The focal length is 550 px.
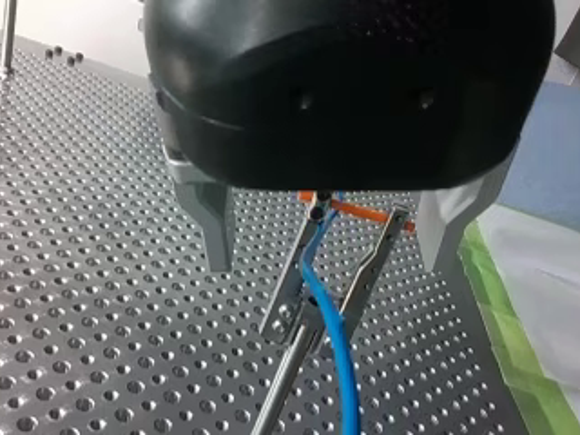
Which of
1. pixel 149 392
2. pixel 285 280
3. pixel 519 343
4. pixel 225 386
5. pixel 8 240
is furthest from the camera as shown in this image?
pixel 519 343

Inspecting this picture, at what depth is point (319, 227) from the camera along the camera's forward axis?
0.179 meters

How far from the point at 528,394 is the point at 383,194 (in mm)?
325

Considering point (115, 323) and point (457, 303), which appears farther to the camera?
point (457, 303)

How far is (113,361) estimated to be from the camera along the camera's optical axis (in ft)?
1.002

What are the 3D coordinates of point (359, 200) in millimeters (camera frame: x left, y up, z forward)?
(-81, 20, 641)

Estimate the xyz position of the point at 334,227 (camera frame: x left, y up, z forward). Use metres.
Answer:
(-0.045, -0.010, 0.559)

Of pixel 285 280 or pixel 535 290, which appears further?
pixel 535 290

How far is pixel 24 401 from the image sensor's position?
265 millimetres

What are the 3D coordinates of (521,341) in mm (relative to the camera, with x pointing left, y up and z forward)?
(-199, -107, 475)

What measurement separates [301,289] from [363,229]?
39.3 cm

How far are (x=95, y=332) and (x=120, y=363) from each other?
0.028 metres

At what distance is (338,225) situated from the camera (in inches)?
22.22

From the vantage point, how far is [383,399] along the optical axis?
1.149ft

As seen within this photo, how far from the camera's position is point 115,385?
0.291 m

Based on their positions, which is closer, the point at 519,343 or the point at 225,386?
the point at 225,386

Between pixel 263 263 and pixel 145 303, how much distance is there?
0.393ft

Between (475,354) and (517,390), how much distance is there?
40mm

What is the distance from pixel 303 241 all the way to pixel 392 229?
29mm

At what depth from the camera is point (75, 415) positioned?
26.7 cm

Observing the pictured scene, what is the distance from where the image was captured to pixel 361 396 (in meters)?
0.346

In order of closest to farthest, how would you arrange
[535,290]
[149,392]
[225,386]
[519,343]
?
[149,392], [225,386], [519,343], [535,290]

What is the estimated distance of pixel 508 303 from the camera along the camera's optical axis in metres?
0.533
